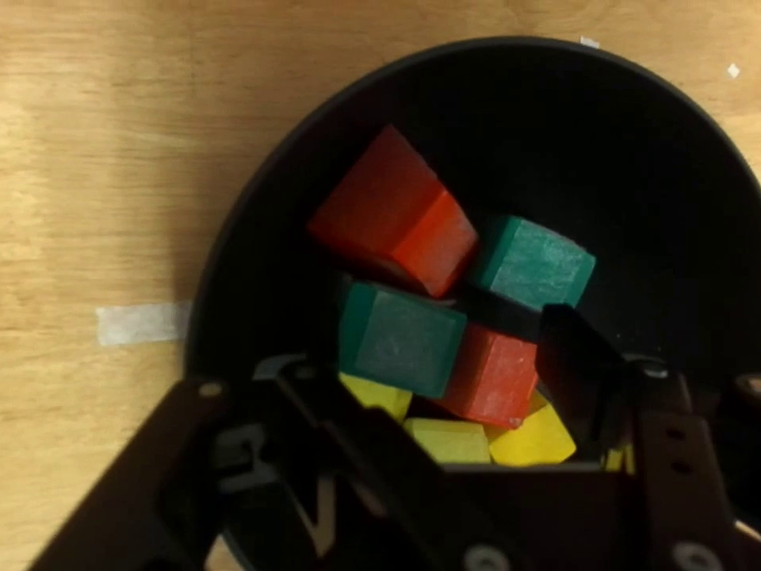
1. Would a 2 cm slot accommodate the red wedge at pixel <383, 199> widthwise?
no
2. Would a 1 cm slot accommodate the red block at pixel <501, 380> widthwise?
no
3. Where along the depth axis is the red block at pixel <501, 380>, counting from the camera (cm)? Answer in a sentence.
The red block at pixel <501, 380> has a depth from the camera of 17.3 cm.
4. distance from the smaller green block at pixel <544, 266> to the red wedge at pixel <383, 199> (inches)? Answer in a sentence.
The distance separating the smaller green block at pixel <544, 266> and the red wedge at pixel <383, 199> is roughly 2.1 in.
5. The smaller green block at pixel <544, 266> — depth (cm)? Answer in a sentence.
Looking through the camera, the smaller green block at pixel <544, 266> is about 17.5 cm away.
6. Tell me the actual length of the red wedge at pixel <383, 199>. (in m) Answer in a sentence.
Judging from the image, the red wedge at pixel <383, 199> is about 0.044 m long.
